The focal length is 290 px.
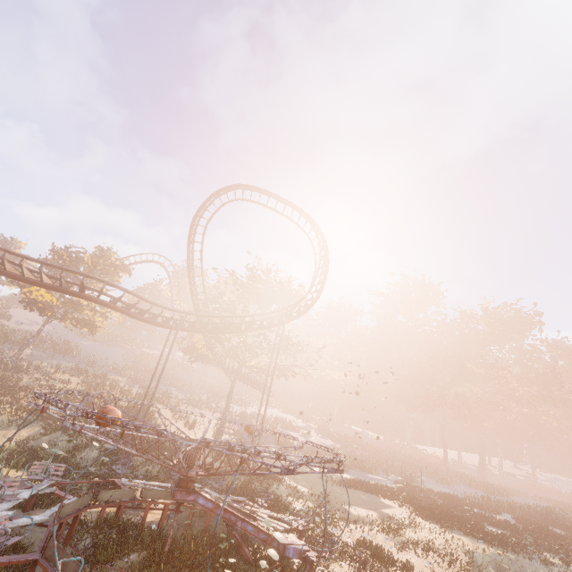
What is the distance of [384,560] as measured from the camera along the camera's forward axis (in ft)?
40.0

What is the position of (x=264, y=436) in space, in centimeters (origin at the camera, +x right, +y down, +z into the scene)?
(-265, 1901, 3609)

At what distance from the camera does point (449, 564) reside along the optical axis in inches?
510

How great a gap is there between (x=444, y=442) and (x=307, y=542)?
53129 millimetres

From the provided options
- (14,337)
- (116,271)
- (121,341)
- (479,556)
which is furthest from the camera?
(121,341)

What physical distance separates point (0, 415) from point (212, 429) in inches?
677

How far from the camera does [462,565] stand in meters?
13.0

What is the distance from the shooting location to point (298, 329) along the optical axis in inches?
2653

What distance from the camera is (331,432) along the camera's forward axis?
52938 millimetres

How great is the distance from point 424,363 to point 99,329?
57732 millimetres

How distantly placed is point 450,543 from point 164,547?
1378 cm

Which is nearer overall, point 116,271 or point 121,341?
point 116,271

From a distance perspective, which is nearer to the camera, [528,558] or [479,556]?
[479,556]

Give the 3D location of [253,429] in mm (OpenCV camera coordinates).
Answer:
(-1479, 6505, 12969)

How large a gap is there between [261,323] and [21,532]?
51.7 ft

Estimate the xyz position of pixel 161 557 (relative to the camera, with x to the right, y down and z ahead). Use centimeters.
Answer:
(-364, 793, 836)

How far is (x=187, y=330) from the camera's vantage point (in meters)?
20.1

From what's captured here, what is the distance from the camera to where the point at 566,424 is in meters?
60.5

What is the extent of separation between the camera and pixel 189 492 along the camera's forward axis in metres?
9.17

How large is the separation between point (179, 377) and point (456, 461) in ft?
240

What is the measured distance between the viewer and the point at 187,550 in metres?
8.96

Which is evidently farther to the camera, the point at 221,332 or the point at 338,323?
the point at 338,323

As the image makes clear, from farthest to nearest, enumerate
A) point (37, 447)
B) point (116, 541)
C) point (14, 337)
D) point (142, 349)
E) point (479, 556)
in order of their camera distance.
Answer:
1. point (142, 349)
2. point (14, 337)
3. point (37, 447)
4. point (479, 556)
5. point (116, 541)
